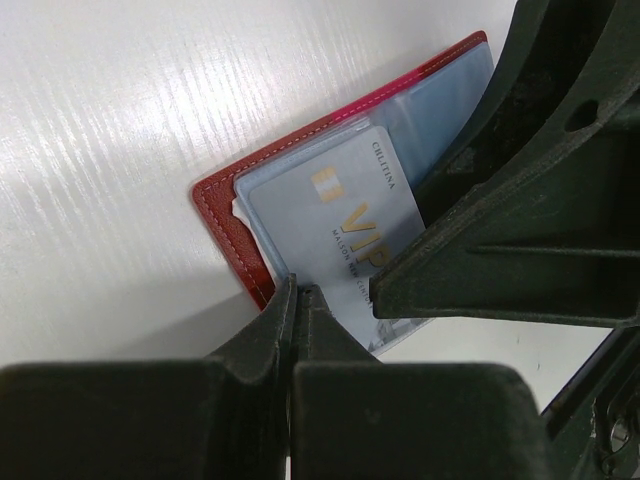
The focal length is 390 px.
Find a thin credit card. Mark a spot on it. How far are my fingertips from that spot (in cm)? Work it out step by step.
Where the fingertips would meet: at (305, 294), depth ≈ 14.9 cm
Thin credit card: at (338, 214), depth ≈ 14.2 cm
Forward = object depth - fingertip depth = 14.2 - 14.9 = -0.7 cm
Right of the fingertips ≈ 1.2 cm
Down from the fingertips ≈ -3.0 cm
Distance = √(forward² + right² + down²) = √((-0.7)² + 1.2² + (-3.0)²) = 3.3 cm
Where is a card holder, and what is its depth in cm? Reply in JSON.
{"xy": [423, 109], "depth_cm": 15.8}
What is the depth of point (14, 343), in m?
0.108
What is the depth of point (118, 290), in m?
0.121
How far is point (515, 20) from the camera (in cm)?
14.2
